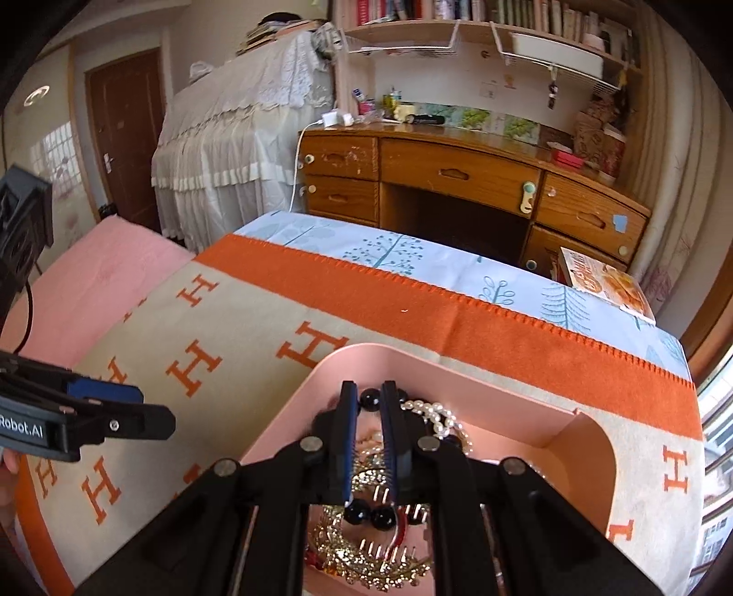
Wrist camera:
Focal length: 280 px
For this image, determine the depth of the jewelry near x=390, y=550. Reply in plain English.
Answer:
Approximately 0.096 m.
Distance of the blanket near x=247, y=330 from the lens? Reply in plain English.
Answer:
The camera is 0.231 m from the blanket near x=247, y=330.
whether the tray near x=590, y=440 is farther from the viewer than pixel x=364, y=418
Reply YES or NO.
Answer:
NO.
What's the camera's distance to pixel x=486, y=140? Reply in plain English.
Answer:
The depth is 0.713 m.
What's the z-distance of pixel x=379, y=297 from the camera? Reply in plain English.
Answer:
It's 0.255 m away.
